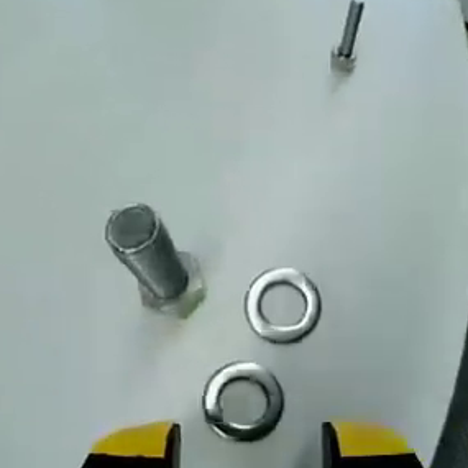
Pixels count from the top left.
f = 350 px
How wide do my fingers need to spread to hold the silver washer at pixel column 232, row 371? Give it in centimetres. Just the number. 3.7
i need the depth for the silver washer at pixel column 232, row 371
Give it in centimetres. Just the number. 15.7
